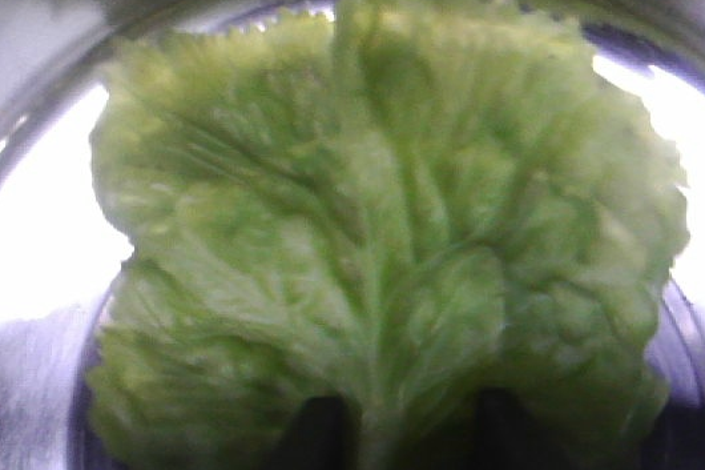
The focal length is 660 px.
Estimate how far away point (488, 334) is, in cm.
10.7
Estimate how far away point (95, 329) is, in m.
0.129
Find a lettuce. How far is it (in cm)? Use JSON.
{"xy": [395, 208], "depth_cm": 10.5}
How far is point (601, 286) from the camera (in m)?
0.109
